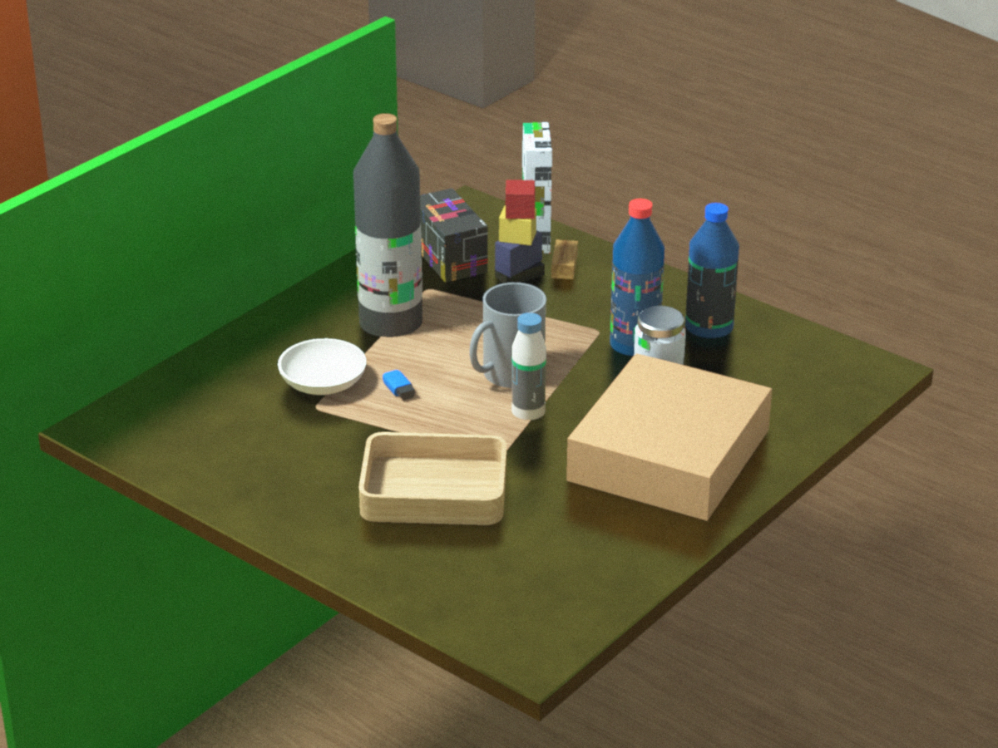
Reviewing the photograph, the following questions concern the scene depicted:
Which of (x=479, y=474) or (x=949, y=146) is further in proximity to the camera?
(x=949, y=146)

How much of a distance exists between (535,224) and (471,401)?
347 millimetres

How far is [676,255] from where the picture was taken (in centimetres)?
482.7

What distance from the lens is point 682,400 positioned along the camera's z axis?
279.3 cm

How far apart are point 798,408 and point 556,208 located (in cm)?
216.5

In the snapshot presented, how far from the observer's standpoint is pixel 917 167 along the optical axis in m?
5.167

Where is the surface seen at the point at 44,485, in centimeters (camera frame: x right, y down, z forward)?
(-63.7, 15.7, 310.5)

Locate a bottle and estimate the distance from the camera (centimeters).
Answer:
(529, 369), 282.6 centimeters

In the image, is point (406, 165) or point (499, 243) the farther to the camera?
point (499, 243)

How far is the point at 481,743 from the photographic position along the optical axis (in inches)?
139.39

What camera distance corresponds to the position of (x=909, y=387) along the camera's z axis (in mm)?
2936

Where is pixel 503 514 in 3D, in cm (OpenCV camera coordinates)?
(0.6, 17.1, 270.2)

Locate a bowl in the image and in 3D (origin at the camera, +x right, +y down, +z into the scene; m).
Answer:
(322, 366), at (-0.236, -0.011, 2.967)

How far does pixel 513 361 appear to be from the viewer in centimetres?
283.5

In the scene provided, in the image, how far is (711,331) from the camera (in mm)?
3031

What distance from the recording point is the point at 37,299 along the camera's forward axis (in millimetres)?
2965

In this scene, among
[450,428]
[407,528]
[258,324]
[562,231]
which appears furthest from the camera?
[562,231]

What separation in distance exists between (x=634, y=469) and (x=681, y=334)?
268 millimetres

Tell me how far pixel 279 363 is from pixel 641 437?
0.513m
